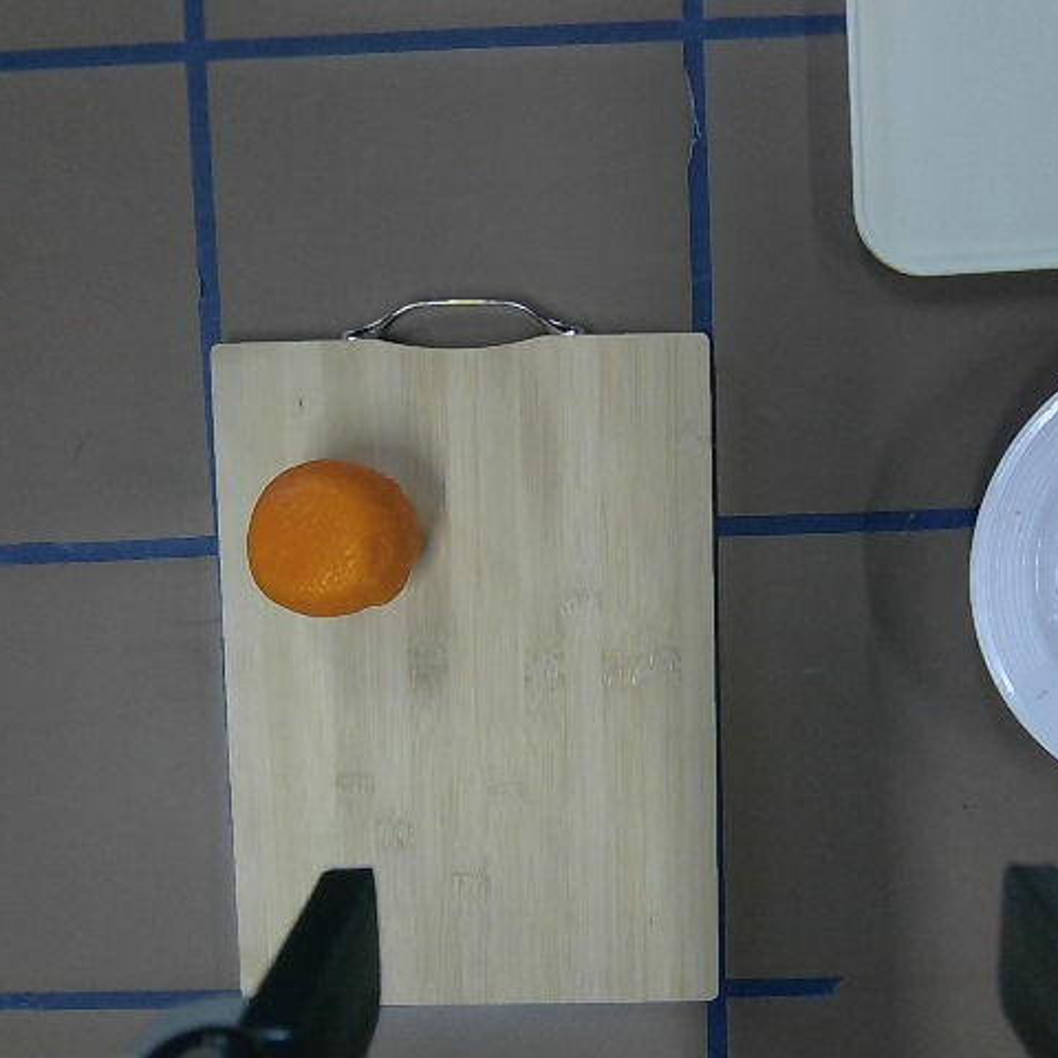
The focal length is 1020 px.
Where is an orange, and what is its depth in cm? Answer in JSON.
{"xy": [336, 534], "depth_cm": 44.1}
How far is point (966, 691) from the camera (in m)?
0.515
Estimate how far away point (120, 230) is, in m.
0.504
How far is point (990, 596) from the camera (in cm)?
48.2
